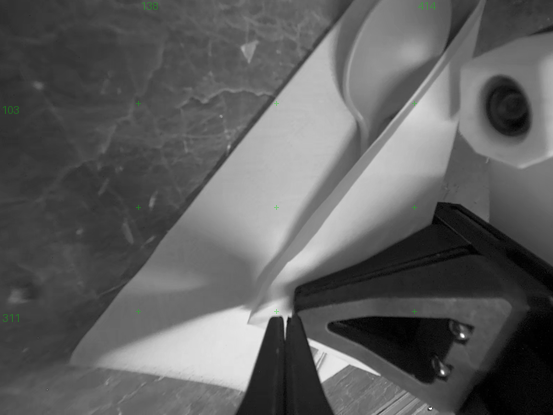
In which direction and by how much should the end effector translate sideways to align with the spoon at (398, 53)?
right: 4.3 centimeters

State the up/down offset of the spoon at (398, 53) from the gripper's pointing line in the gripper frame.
up: 9.2 centimeters

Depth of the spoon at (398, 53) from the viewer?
~8.7 centimeters

